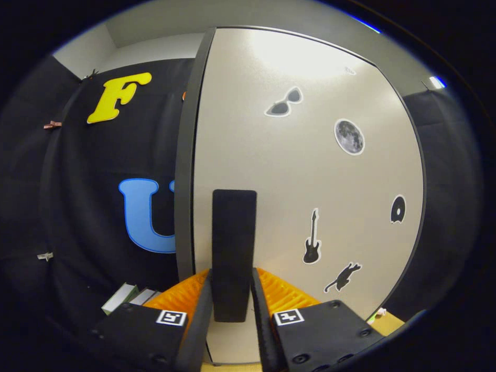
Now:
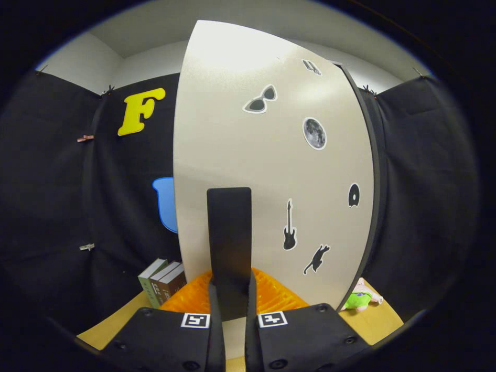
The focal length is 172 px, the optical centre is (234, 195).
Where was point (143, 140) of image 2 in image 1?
[118, 130]
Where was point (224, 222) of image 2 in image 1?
moved
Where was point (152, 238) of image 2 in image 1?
[117, 252]
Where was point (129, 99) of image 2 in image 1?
[110, 83]
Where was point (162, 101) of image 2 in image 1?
[146, 86]
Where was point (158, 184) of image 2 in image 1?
[127, 186]
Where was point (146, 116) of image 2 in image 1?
[123, 101]
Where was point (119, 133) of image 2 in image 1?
[89, 120]
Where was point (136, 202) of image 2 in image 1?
[99, 206]
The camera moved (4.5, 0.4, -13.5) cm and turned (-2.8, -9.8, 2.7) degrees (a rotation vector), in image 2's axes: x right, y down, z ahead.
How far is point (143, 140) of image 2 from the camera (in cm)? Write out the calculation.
Match in image 1: (118, 130)
Lens distortion: too large to triangulate
Estimated depth ≈ 70.8 cm
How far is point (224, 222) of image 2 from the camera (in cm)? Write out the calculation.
Match in image 1: it moved, so can't triangulate
Estimated depth ≈ 11.2 cm
